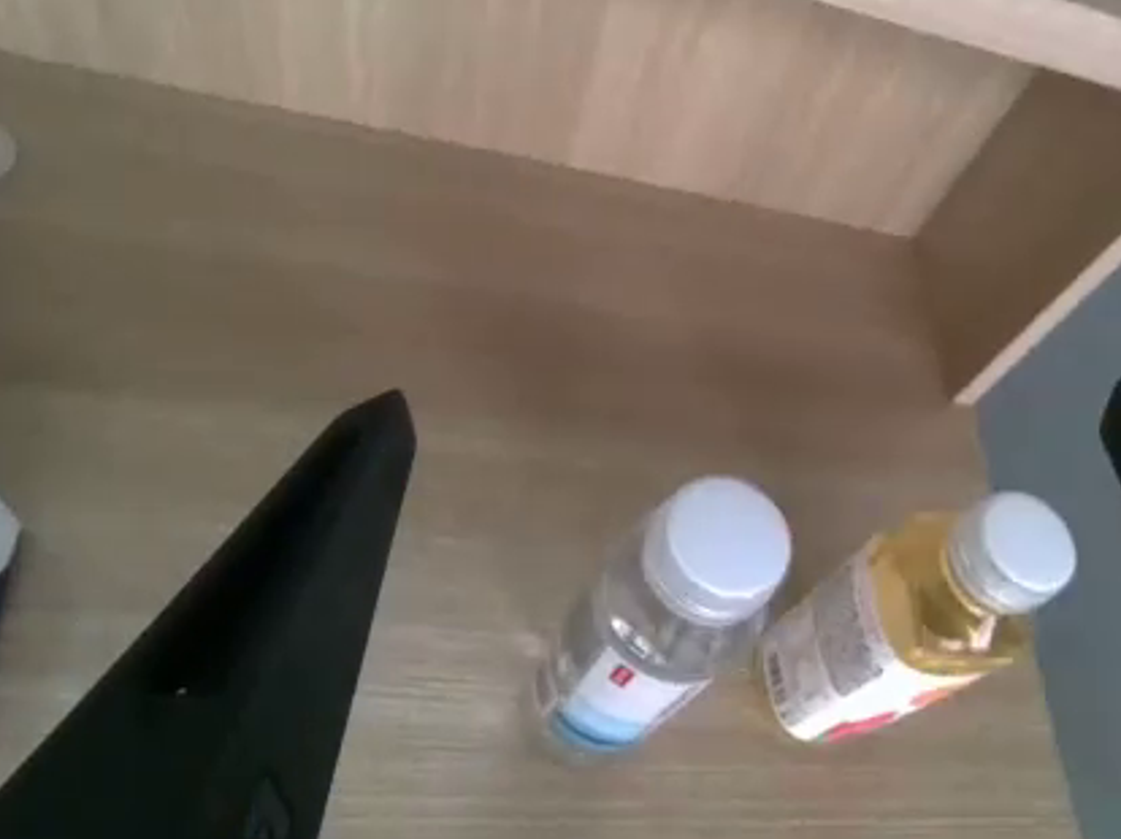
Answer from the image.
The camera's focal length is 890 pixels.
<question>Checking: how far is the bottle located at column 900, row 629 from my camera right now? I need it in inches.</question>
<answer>13.1 inches</answer>
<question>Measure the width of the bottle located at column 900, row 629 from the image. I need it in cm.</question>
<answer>6.4 centimeters</answer>
